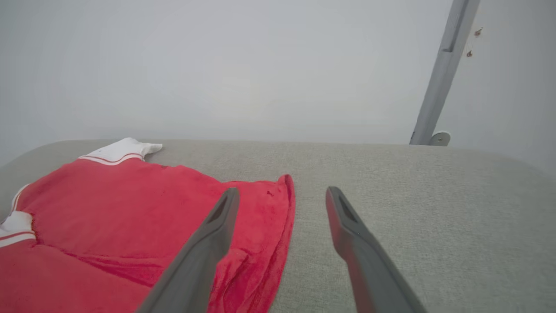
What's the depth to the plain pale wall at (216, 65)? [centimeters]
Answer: About 47.2 cm.
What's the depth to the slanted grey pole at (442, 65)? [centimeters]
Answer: About 42.3 cm.
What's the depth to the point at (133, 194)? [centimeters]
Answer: About 29.0 cm.
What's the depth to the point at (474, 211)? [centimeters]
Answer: About 23.6 cm.
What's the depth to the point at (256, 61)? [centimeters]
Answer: About 45.5 cm.
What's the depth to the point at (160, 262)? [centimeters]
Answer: About 20.7 cm.
